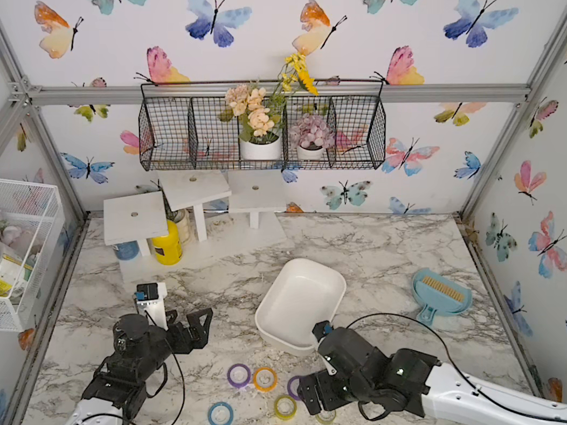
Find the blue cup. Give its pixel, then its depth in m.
(129, 250), 1.077 m
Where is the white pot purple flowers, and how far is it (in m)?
(312, 134), 0.889 m
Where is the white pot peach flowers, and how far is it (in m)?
(257, 112), 0.820 m
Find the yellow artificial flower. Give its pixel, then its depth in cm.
(299, 71), 82.9 cm
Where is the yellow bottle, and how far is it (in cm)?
(167, 250), 104.0 cm
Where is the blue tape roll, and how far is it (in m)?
(211, 420), 0.850 m
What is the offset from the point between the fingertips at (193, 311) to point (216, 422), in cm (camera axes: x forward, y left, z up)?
0.7, -4.8, -23.3
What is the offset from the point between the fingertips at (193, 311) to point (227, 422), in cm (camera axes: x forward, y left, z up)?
0.5, -6.9, -23.2
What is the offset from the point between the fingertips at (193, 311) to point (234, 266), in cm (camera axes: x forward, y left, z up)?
27.5, -7.2, 8.4
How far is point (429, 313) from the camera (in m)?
0.985
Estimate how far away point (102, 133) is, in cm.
105.6
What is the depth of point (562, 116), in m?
0.915
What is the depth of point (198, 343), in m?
0.759
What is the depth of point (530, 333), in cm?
100.3
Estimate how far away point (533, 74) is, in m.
0.925
